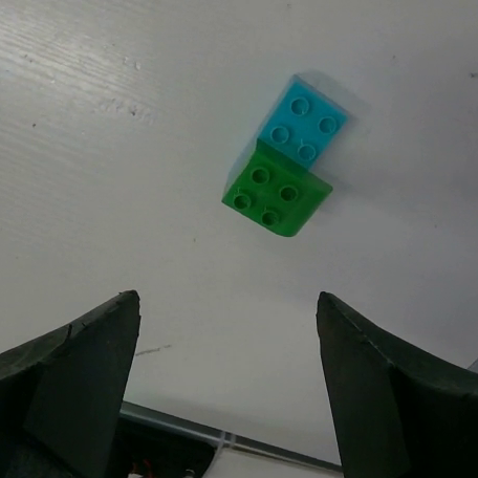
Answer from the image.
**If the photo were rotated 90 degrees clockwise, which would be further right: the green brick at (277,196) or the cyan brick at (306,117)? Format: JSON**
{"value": "the cyan brick"}

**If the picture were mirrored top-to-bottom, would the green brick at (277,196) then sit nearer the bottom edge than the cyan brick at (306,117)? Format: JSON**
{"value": "no"}

